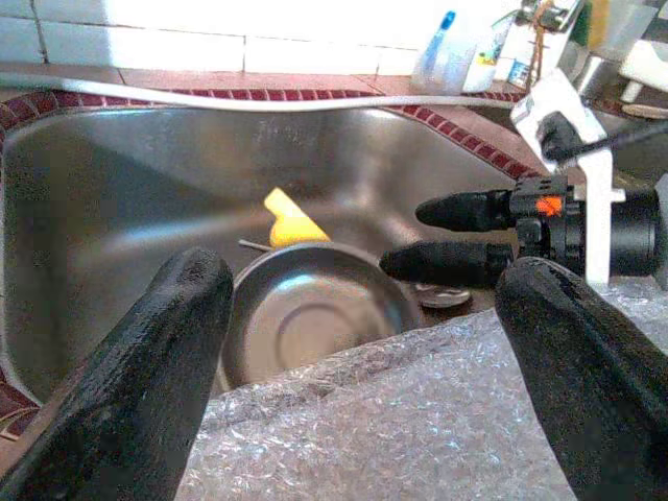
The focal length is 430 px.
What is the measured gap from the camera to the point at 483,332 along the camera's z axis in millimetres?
177

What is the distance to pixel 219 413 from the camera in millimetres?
131

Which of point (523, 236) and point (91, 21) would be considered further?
point (91, 21)

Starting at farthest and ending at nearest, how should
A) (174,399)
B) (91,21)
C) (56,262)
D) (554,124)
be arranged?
(91,21), (56,262), (554,124), (174,399)

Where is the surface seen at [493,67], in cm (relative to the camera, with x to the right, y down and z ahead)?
(21.5, -25.6, 57.5)

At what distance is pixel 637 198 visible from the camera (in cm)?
20.3

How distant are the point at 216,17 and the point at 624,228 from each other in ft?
1.37

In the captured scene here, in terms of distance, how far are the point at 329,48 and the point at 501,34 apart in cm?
23.2

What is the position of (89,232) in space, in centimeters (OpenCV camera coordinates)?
(-22.2, -1.8, 37.2)

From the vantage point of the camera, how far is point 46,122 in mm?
318

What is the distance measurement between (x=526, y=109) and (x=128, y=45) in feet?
1.24

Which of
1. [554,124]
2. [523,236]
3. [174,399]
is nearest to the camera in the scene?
[174,399]

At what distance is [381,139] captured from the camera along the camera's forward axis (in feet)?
1.61

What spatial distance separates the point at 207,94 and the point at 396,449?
1.199ft

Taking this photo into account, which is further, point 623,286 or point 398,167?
point 398,167

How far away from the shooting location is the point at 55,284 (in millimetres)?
333

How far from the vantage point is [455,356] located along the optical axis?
6.47 inches

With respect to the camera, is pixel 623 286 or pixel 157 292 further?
pixel 623 286

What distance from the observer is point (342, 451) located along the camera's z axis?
0.421 ft

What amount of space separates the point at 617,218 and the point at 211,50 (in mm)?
415

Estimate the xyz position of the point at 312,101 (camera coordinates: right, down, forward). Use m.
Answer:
(-0.026, -0.158, 0.438)

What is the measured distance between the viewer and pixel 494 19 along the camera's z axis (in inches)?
20.58

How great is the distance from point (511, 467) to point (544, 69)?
0.68 metres
